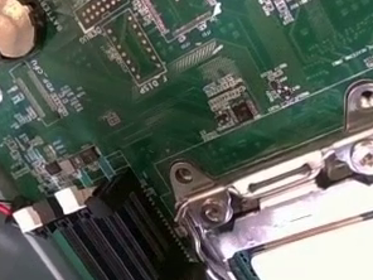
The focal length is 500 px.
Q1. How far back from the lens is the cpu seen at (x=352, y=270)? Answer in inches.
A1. 5.7 inches

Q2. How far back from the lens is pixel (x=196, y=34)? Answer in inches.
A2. 5.3 inches

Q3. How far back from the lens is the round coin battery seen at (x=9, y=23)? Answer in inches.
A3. 5.7 inches

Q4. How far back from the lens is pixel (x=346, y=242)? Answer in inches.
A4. 5.5 inches

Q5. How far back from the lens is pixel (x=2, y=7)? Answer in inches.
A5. 5.6 inches

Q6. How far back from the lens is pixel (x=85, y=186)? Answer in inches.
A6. 6.6 inches

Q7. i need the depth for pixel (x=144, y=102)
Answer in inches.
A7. 5.9 inches

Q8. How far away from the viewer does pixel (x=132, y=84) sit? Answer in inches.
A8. 5.8 inches

